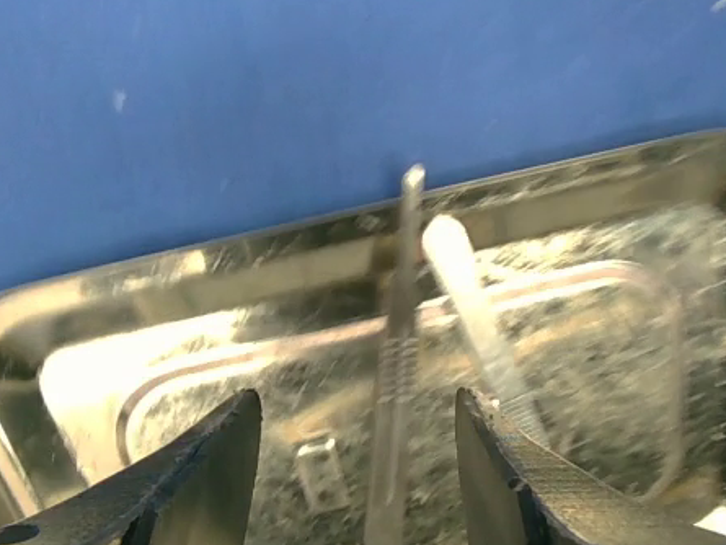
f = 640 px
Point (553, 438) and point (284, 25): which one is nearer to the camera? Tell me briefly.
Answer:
That's point (284, 25).
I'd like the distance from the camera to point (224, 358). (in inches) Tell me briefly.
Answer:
It's roughly 7.2 inches from the lens.
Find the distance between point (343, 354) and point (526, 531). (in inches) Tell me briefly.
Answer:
Roughly 4.3 inches in a straight line.
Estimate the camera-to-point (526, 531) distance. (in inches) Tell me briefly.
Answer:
Point (526, 531) sits about 3.1 inches away.
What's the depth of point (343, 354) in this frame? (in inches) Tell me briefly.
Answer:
Looks like 7.2 inches.
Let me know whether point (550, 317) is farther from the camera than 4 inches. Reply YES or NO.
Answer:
YES
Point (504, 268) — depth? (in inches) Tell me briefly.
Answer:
Somewhere near 6.9 inches.
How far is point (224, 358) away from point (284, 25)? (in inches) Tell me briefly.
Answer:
About 3.5 inches.
